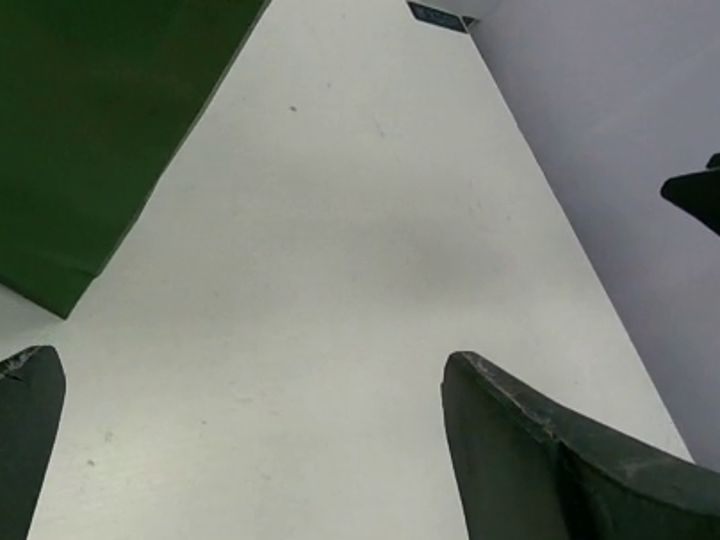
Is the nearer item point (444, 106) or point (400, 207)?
point (400, 207)

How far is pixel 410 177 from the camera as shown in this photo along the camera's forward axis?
737 mm

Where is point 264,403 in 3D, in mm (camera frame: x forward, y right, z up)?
(487, -67, -94)

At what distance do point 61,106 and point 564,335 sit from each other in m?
0.61

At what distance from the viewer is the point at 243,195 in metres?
0.57

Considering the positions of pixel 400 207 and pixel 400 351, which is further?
pixel 400 207

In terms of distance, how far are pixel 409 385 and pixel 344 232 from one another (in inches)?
5.76

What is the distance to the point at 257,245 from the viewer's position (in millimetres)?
556

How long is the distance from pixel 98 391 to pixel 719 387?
28.11 inches

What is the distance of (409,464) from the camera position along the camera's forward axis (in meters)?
0.55

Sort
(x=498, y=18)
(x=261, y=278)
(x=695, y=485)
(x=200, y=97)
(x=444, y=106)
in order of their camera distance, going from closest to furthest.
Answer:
(x=695, y=485), (x=200, y=97), (x=261, y=278), (x=444, y=106), (x=498, y=18)

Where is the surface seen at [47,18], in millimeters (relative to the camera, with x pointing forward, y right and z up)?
(253, -118, 95)

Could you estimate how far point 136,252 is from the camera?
480 millimetres

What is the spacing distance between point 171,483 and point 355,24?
58.9cm

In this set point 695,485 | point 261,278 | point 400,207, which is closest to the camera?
point 695,485

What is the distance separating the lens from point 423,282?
2.183 ft

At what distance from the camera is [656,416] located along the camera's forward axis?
809 millimetres

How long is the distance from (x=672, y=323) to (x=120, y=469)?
70.0cm

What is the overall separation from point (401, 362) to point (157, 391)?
226mm

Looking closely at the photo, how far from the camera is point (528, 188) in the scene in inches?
34.76

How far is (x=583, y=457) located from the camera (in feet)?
0.30

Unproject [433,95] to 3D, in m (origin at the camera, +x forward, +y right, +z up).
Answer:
(0.850, 0.086, 0.207)

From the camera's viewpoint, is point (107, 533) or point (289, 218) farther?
point (289, 218)
